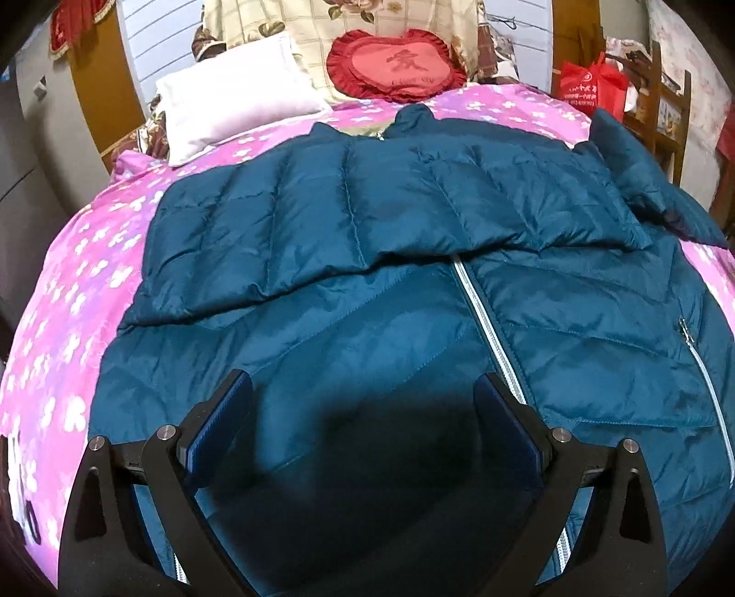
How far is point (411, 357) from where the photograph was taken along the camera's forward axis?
0.130m

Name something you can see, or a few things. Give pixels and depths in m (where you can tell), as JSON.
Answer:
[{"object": "teal puffer jacket", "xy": [395, 257], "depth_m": 0.167}, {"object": "white pillow", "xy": [234, 106], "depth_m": 0.516}, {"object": "pink flowered bed", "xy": [83, 257]}]

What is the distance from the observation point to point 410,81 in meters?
0.674

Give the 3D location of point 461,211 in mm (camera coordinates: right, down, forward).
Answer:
(65, -59, 172)

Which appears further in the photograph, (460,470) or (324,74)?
(324,74)

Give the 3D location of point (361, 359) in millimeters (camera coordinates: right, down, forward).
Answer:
(-1, 27, 131)

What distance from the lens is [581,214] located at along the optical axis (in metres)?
0.164

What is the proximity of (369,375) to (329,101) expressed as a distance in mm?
879

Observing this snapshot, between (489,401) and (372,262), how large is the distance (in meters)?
0.098

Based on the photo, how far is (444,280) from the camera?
6.47 inches

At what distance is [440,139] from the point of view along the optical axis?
0.807ft

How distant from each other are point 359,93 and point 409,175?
0.769m

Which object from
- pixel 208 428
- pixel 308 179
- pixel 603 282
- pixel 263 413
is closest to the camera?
pixel 208 428

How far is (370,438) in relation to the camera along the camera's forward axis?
4.28 inches

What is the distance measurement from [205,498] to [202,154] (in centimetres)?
67.0

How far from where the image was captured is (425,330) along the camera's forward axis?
13.9 cm

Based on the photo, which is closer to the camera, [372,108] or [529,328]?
[529,328]

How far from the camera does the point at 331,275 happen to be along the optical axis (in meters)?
0.164
